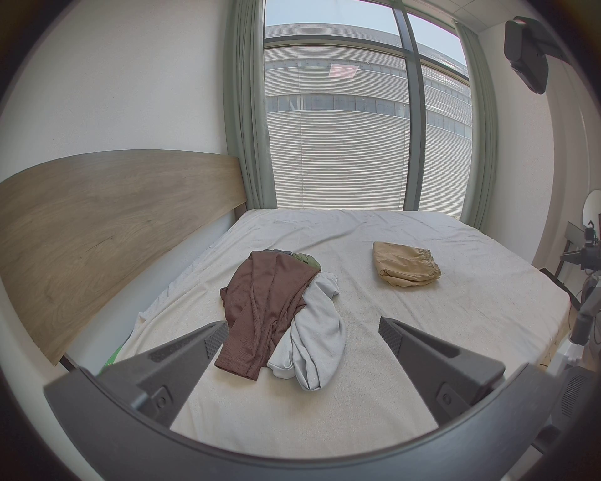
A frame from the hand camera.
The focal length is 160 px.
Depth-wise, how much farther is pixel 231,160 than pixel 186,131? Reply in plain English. Pixel 231,160 is farther from the camera than pixel 186,131 by 18.0 inches.
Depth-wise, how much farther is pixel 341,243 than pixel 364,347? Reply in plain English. Pixel 341,243 is farther from the camera than pixel 364,347 by 18.5 inches.
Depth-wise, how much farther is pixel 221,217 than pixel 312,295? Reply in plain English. Pixel 221,217 is farther from the camera than pixel 312,295 by 23.5 inches.
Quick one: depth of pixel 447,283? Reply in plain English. The picture puts pixel 447,283 at a depth of 17.8 inches.
